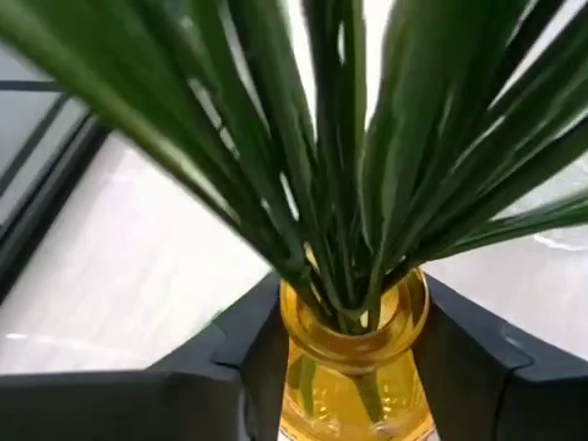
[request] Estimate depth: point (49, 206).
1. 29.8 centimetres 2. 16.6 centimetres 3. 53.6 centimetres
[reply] 1.
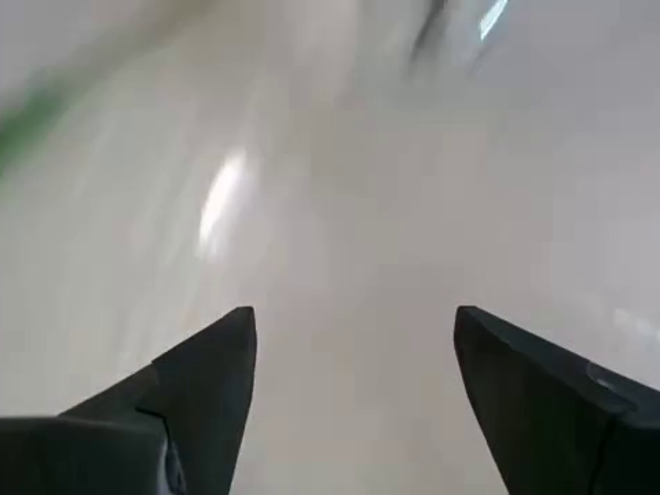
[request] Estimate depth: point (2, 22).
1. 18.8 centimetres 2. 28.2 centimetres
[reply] 2.
